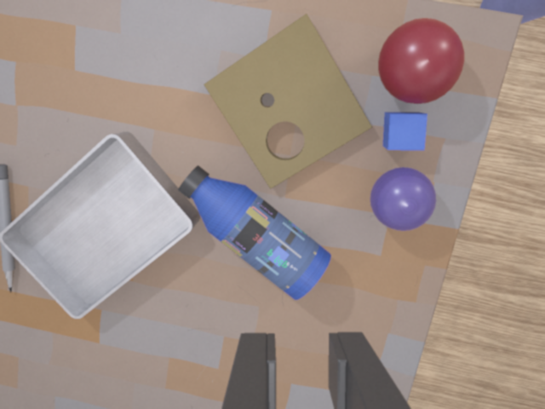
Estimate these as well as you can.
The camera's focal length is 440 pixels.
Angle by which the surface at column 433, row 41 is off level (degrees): 23
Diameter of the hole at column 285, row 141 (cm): 3.6
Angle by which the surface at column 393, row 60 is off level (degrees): 49
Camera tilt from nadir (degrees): 15
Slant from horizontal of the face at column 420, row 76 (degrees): 24
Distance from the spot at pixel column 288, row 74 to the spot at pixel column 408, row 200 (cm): 15.1
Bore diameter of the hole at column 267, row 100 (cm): 1.3
